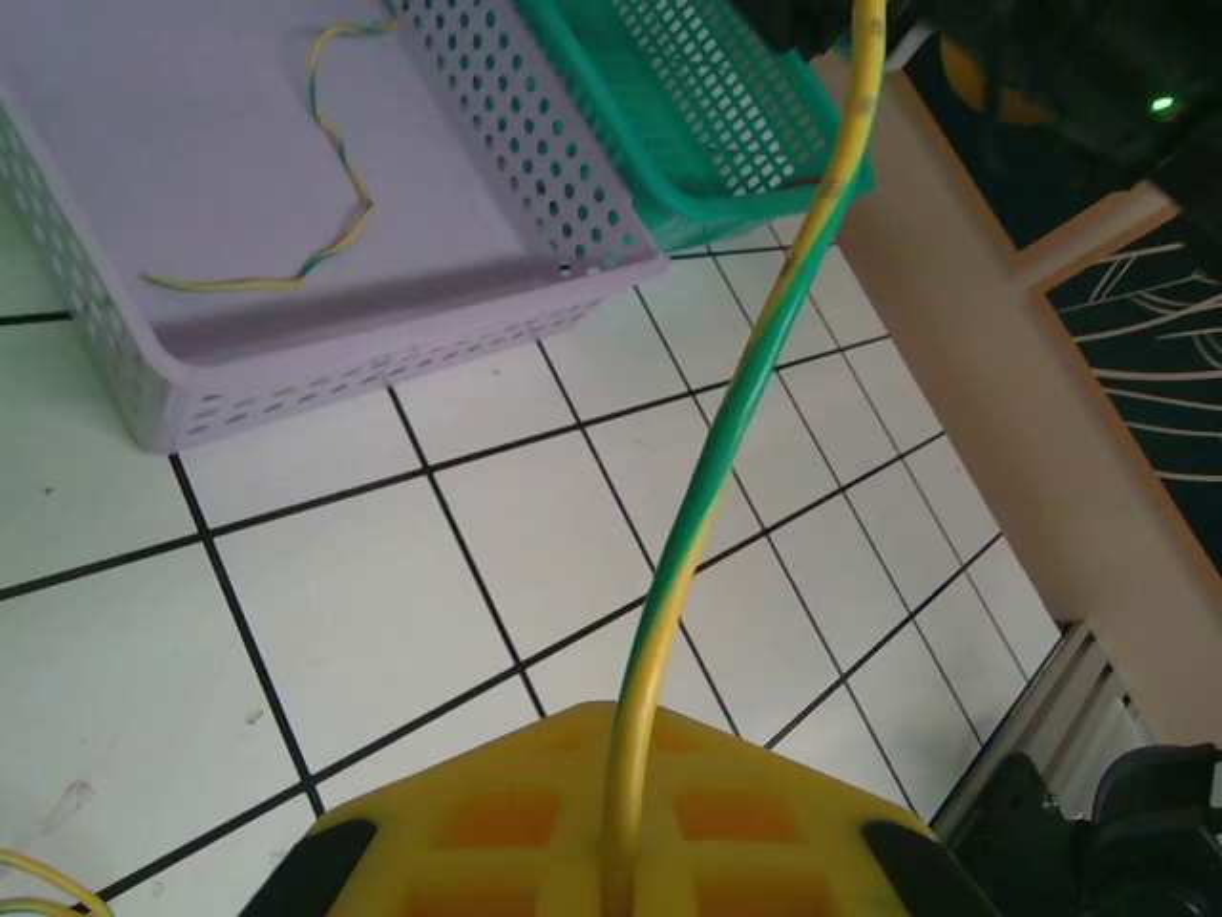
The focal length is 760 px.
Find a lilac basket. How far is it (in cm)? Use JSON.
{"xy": [163, 148], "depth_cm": 33.8}
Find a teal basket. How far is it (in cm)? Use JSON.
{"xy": [715, 125], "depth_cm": 59.1}
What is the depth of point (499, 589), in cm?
34.9
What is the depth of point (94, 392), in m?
0.28
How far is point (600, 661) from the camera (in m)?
0.36
